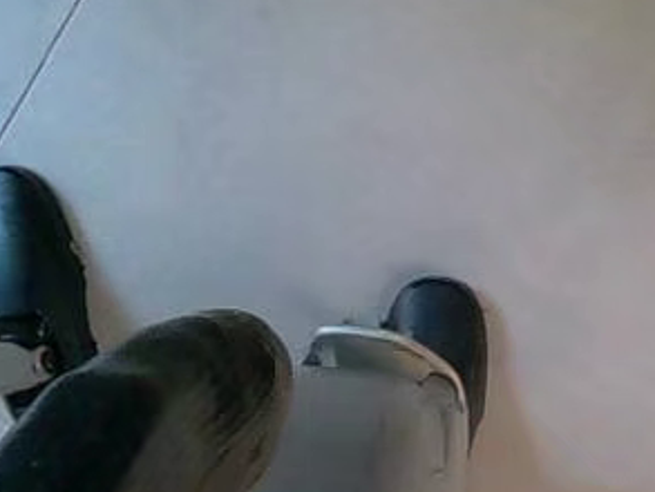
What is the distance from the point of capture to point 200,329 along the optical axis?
9.2cm

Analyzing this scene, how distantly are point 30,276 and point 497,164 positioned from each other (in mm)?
318

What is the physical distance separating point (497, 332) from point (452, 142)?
130 millimetres

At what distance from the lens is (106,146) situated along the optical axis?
0.65m

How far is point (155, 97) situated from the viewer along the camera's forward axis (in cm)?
63.4

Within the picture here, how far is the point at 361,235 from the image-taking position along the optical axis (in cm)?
61.5

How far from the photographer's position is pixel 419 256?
1.999 feet

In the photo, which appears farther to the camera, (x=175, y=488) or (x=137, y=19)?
(x=137, y=19)

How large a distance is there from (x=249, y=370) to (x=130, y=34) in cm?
56.8

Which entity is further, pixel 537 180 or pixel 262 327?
pixel 537 180

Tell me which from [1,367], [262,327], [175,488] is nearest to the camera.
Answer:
[175,488]

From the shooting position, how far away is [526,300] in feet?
1.95

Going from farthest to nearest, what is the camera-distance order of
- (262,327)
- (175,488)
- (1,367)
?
(1,367) → (262,327) → (175,488)

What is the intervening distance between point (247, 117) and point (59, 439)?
22.11 inches

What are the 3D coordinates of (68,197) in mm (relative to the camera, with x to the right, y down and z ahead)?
(-173, -32, 654)

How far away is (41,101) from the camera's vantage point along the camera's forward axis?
2.132 feet

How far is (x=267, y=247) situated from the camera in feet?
2.07

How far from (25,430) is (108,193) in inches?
23.31

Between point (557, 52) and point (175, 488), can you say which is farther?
point (557, 52)

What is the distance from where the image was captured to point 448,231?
0.60m

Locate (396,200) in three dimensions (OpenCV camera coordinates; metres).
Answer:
(0.047, -0.030, 0.608)

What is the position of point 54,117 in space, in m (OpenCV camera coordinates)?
(-0.180, -0.085, 0.651)

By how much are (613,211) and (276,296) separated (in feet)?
0.77
